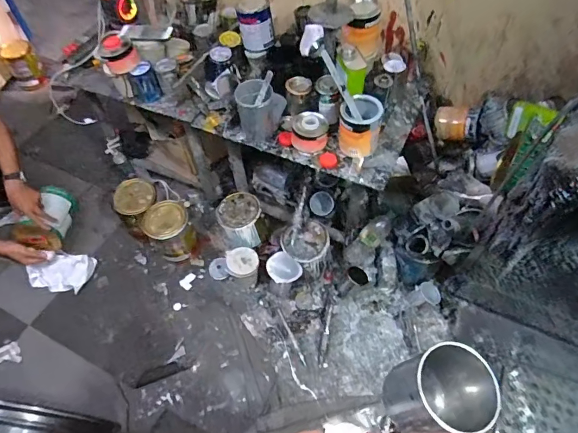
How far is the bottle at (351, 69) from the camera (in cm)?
109.5
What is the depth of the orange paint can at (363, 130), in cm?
109.2
